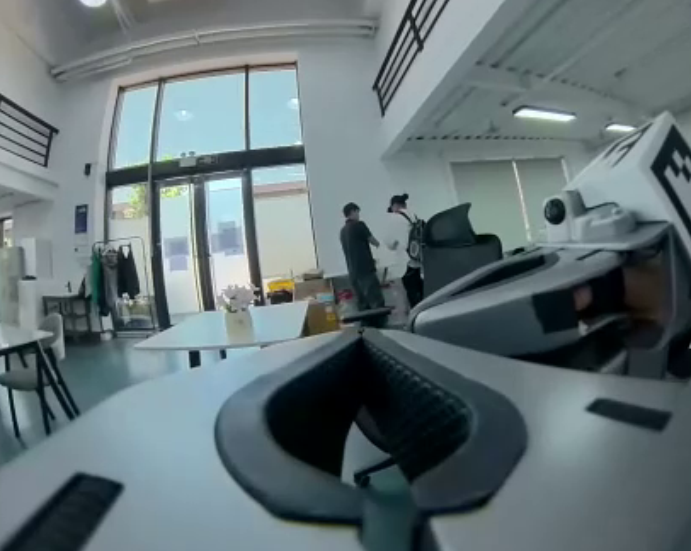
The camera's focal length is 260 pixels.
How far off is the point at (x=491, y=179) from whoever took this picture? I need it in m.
3.788
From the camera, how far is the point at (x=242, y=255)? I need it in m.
3.569
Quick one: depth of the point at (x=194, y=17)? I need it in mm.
2318
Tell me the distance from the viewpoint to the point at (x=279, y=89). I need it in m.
3.329
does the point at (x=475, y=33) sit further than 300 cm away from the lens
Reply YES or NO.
NO.
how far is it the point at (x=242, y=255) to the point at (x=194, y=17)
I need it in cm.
381.4
